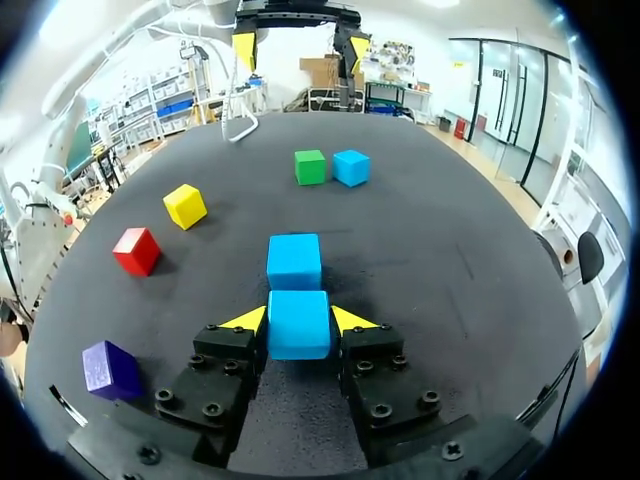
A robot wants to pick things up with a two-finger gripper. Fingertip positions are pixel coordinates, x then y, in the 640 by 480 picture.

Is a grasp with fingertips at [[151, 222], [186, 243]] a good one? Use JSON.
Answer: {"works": false, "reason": "misses"}

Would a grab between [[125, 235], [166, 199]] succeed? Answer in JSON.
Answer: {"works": false, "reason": "misses"}

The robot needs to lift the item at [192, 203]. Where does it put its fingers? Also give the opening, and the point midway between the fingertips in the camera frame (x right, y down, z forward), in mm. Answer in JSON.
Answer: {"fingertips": [[158, 218], [222, 206]], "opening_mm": 77, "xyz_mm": [-120, -20, 191]}

